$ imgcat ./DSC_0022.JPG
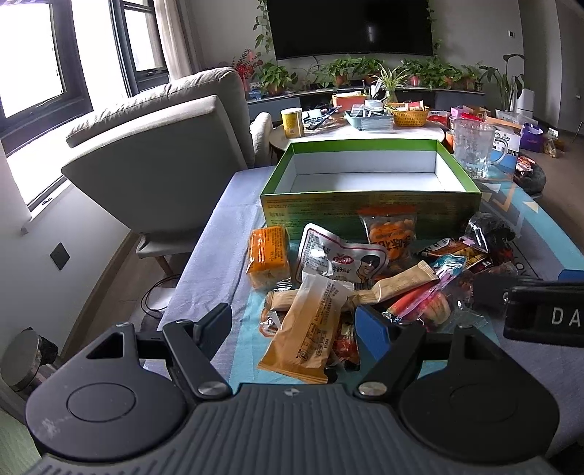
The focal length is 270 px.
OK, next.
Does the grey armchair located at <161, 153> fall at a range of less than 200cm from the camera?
yes

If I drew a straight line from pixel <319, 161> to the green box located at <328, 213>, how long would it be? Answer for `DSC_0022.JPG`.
20.7cm

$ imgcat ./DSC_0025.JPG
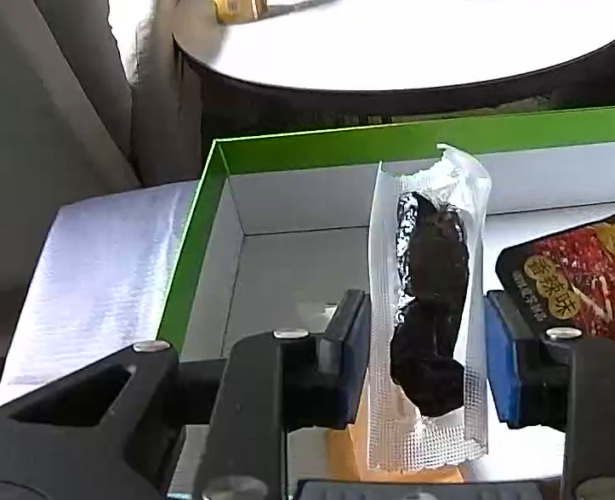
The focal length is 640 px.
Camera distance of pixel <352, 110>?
71.5cm

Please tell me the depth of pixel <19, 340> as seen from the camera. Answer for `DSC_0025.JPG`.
34.9cm

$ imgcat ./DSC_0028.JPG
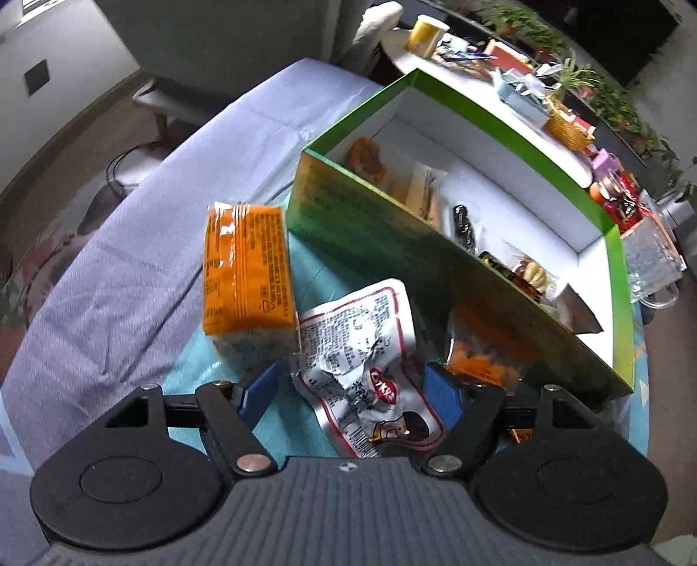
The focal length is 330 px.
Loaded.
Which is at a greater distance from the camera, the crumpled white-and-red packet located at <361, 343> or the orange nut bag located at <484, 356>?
the orange nut bag

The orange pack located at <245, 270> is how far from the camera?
15.5cm

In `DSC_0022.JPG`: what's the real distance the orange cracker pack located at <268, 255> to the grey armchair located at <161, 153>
53.7cm

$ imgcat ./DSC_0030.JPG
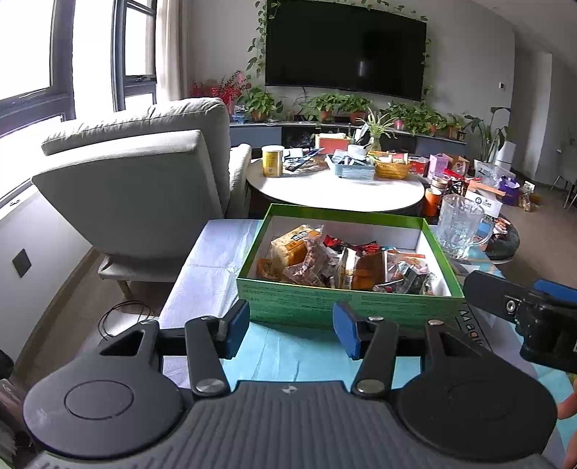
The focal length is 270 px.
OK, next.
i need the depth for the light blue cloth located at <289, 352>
29.8cm

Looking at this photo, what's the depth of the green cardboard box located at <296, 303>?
31.0cm

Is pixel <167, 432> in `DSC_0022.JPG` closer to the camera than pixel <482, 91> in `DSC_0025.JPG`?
yes

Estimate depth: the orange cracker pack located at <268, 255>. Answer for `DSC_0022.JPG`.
29.1cm

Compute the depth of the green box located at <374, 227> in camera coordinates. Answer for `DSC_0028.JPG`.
17.6cm

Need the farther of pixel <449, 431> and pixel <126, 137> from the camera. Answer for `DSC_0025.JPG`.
pixel <126, 137>

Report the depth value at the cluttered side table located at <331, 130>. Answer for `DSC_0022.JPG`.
106.9cm

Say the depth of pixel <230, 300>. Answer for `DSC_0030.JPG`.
36.9cm

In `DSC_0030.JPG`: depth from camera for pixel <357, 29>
202.4cm

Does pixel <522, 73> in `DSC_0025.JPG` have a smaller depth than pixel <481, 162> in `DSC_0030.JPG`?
yes

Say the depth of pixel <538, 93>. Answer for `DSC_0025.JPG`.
69.5cm

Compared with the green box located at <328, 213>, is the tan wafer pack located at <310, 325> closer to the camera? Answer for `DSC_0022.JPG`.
yes

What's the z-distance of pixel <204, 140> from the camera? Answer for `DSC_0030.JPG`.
59.7cm

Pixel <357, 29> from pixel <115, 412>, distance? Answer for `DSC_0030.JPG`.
291.2cm

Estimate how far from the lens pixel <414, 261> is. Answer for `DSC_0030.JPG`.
40.1cm

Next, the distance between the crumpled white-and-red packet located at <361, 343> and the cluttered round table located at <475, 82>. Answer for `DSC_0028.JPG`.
92.8cm

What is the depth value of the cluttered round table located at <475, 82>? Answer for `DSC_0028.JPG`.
74.0cm

